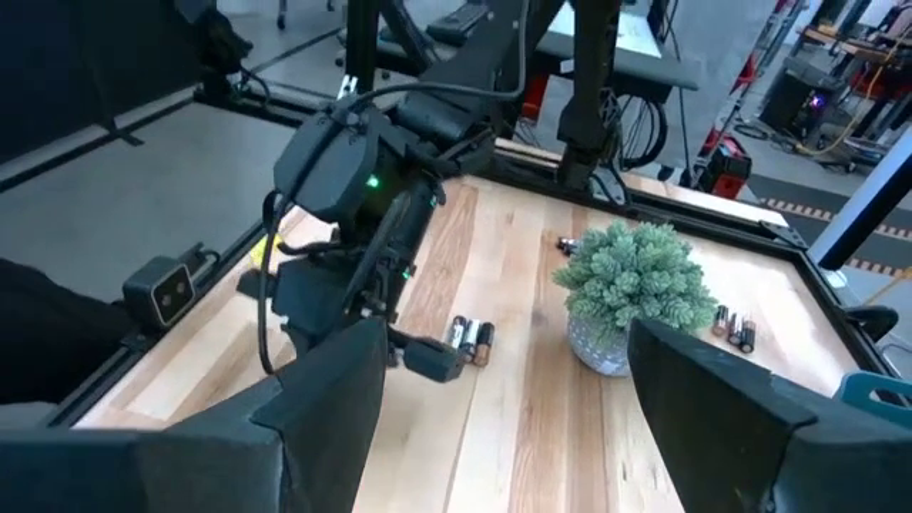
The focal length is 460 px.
How deep is the black-and-copper battery near column 486, row 332 relative to the fingertips, in the gripper's pointing direction?
31.4 cm

